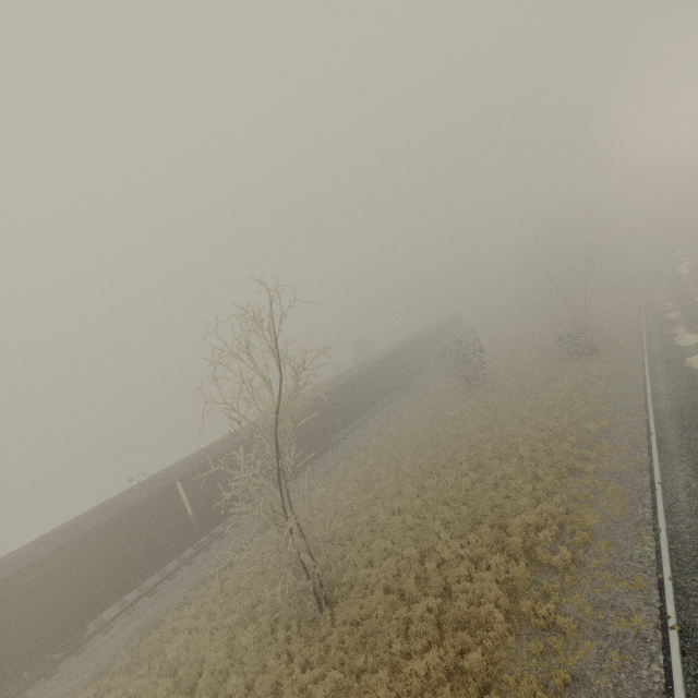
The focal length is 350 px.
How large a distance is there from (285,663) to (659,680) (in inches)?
424

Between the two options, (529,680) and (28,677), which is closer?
(529,680)

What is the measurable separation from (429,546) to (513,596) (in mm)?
3596

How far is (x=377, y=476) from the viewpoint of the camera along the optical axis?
74.6 feet

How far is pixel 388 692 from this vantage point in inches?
381

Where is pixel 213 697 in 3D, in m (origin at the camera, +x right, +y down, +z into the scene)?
(-4.57, 11.72, 11.74)

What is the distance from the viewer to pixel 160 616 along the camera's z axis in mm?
16000

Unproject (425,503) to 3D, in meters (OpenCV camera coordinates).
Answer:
(4.07, 8.17, 18.48)

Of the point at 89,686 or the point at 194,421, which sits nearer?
the point at 89,686

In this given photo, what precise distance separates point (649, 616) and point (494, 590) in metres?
4.06

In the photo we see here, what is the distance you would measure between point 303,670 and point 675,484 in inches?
602

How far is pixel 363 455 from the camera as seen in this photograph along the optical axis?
86.3 ft

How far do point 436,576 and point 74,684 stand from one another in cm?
1504

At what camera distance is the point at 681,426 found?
16.8 meters

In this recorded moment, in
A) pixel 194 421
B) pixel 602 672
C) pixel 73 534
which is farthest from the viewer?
pixel 194 421

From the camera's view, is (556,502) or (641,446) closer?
(556,502)

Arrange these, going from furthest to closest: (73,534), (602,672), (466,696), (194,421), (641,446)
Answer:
(194,421) → (641,446) → (73,534) → (466,696) → (602,672)

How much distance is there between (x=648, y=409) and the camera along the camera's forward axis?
63.5 feet

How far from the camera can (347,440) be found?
30016 mm
